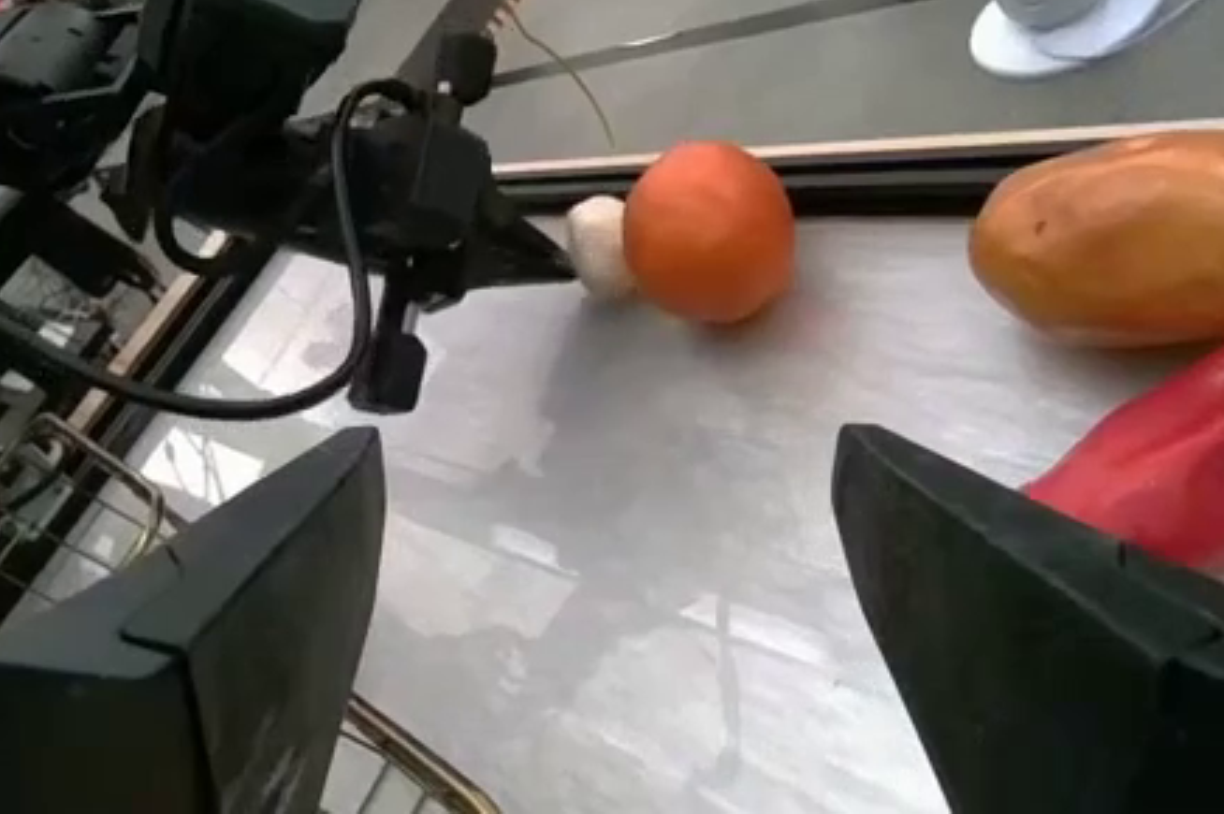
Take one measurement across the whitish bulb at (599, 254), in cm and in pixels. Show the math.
True size ≈ 4.8 cm
Edge pixels: (592, 197), (604, 295)
Apparent size = √((604 − 592)² + (295 − 197)²) = 99 px
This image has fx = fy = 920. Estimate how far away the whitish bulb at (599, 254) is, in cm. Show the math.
Depth = focal length × true size ÷ apparent size = 920 × 4.8 ÷ 99 = 44.6 cm
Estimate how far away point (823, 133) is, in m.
1.793
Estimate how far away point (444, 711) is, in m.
0.361
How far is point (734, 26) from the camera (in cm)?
223.8
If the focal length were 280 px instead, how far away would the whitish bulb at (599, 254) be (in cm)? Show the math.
Depth = focal length × true size ÷ apparent size = 280 × 4.8 ÷ 99 = 13.6 cm
